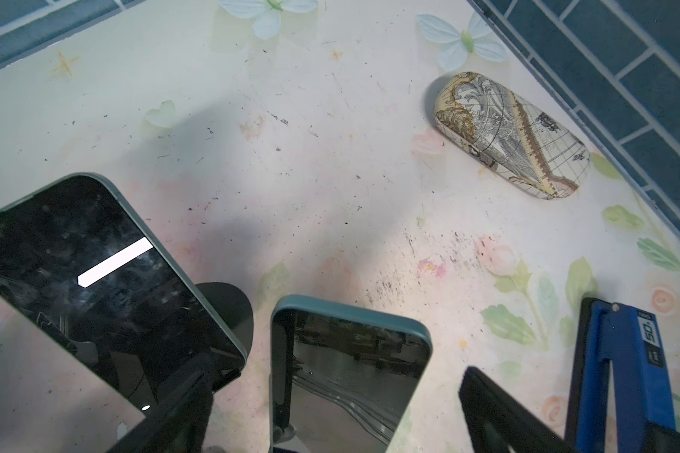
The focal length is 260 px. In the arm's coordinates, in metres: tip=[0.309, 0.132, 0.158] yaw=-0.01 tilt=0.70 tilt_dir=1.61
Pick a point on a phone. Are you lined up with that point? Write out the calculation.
Phone: pixel (353, 354)
Spot straight below the gripper: (332, 366)
Offset right in the image ≈ 0.010 m
Offset up in the image ≈ 0.005 m
Image right, in the arm's axes = (cos(yaw), sin(yaw)) = (cos(-0.01), sin(-0.01)) = (1.000, -0.010)
Image up, in the arm's axes = (-sin(yaw), cos(yaw)) = (0.010, 1.000)
Move = offset right * image right + offset up * image up = 0.010 * (1.000, -0.010) + 0.005 * (0.010, 1.000) = (0.010, 0.005) m
Target = tip + move = (0.309, 0.132) + (0.010, 0.005) = (0.319, 0.137) m
Length of the move = sqrt(0.010^2 + 0.005^2) = 0.011 m
Lined up (within 0.02 m)? 0.011 < 0.02, so yes
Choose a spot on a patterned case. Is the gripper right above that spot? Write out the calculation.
Patterned case: pixel (494, 124)
Spot straight below the gripper: (332, 366)
Offset right in the image ≈ 0.156 m
Offset up in the image ≈ 0.184 m
Image right, in the arm's axes = (cos(yaw), sin(yaw)) = (cos(-0.01), sin(-0.01)) = (1.000, -0.010)
Image up, in the arm's axes = (-sin(yaw), cos(yaw)) = (0.010, 1.000)
Move = offset right * image right + offset up * image up = 0.156 * (1.000, -0.010) + 0.184 * (0.010, 1.000) = (0.158, 0.182) m
Target = tip + move = (0.309, 0.132) + (0.158, 0.182) = (0.467, 0.314) m
Length of the move = sqrt(0.158^2 + 0.182^2) = 0.241 m
Lined up (within 0.02 m)? 0.241 >= 0.02, so no
